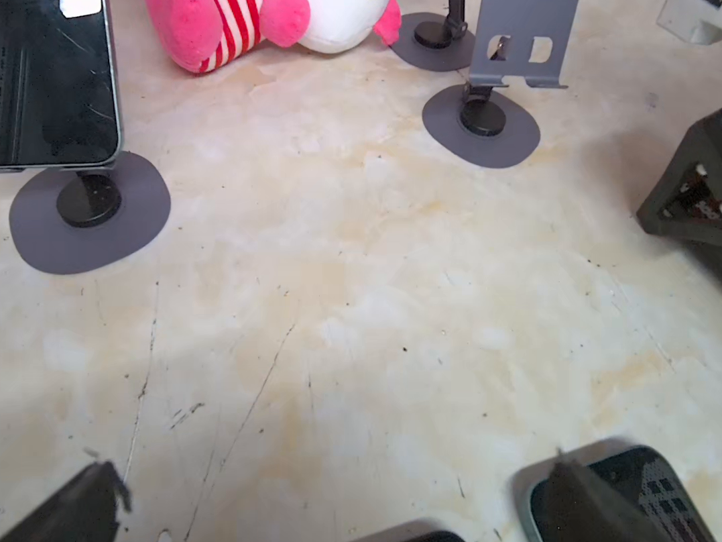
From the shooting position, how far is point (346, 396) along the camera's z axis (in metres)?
0.217

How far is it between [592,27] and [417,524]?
1.443 feet

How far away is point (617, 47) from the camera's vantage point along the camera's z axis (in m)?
0.419

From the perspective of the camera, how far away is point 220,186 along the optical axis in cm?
27.1

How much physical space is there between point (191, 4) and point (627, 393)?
0.311 m

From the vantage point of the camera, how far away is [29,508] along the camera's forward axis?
176 millimetres

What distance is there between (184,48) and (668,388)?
12.92 inches

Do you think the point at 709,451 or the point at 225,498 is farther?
the point at 709,451

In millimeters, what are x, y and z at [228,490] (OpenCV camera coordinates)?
(-55, 83, 190)

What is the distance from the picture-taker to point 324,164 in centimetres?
29.2

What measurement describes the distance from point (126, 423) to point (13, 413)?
1.89 inches

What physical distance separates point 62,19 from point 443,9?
1.132ft

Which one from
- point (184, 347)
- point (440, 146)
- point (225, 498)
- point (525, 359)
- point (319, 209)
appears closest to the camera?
point (225, 498)

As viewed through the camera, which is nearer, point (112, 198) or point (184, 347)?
point (184, 347)

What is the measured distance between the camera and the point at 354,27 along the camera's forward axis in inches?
12.56

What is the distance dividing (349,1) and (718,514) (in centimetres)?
33.1

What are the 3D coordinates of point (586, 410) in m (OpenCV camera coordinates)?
(0.107, 0.061, 0.231)

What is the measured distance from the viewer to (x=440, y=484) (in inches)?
8.01

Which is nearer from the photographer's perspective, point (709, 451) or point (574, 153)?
point (709, 451)

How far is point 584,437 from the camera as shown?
0.733 ft

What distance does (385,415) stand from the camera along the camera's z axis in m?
0.215

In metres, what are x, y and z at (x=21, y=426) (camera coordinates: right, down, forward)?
(-0.145, 0.061, 0.189)

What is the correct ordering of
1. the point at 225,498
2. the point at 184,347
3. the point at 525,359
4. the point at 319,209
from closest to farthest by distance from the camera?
the point at 225,498, the point at 184,347, the point at 525,359, the point at 319,209
